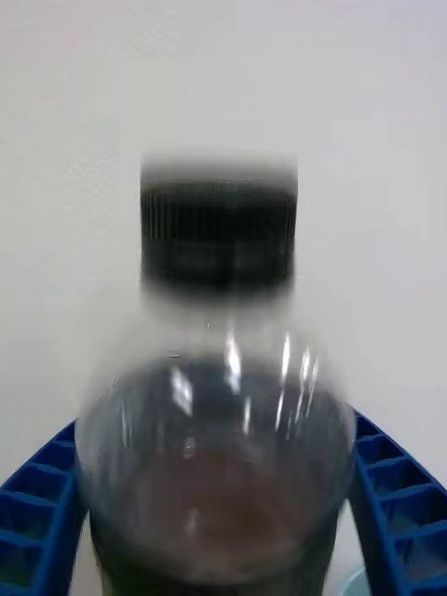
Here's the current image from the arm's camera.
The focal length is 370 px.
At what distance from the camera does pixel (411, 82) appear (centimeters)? Roughly 25.8cm from the viewpoint.
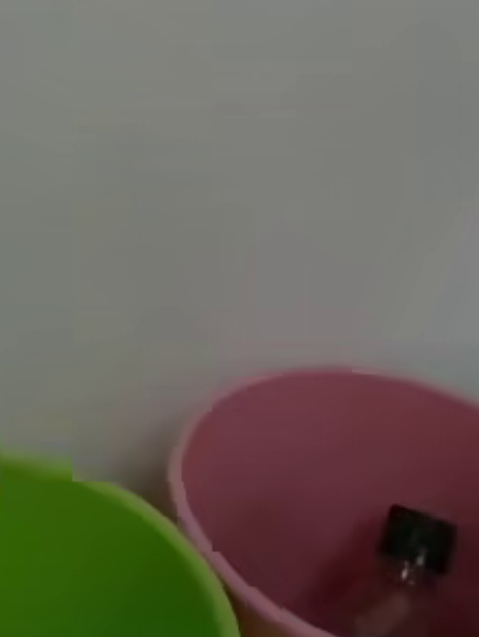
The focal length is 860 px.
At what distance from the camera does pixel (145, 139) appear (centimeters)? Roughly 29.9cm from the viewpoint.
